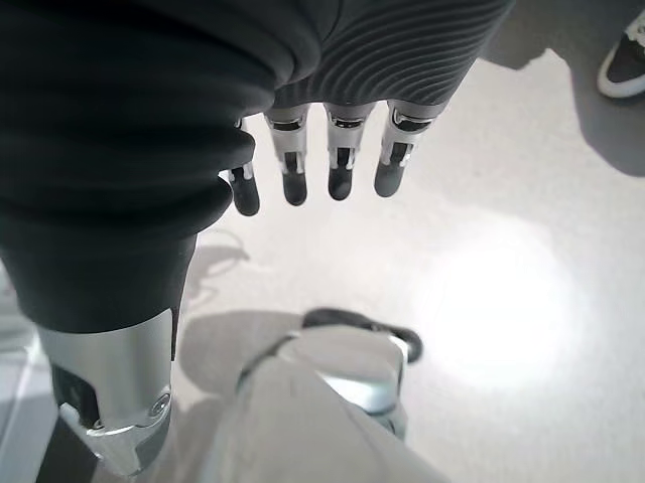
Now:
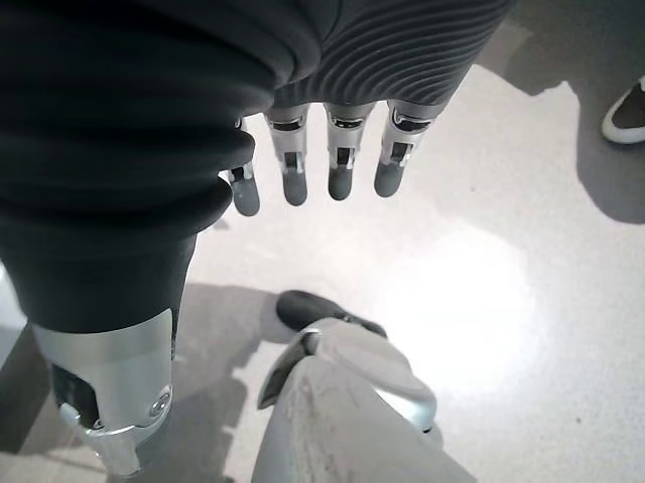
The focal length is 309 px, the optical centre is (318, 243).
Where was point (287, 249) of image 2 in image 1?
[302, 269]
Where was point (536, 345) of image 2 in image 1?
[582, 323]
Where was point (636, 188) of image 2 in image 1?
out of view
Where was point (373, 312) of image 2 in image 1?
[404, 318]
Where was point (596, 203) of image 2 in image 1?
[611, 163]
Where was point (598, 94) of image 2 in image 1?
[586, 54]
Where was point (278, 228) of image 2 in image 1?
[289, 250]
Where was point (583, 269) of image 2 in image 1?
[613, 233]
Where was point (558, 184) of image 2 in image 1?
[567, 152]
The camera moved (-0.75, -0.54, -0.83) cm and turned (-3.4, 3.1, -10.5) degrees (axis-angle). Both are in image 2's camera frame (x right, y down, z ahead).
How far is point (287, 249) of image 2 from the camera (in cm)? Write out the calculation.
In image 1: (302, 269)
Lens distortion: small
Corrected for the turn = (302, 269) rotated by (3.4, -3.1, 10.5) degrees = (283, 246)
Parallax in x = 283 - 287 = -4 px, too small to triangulate
Depth: about 53.0 cm
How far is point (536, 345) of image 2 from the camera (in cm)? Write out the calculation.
In image 1: (582, 323)
Lens distortion: small
Corrected for the turn = (582, 323) rotated by (3.4, -3.1, 10.5) degrees = (534, 343)
Parallax in x = 534 - 536 = -2 px, too small to triangulate
Depth: about 48.7 cm
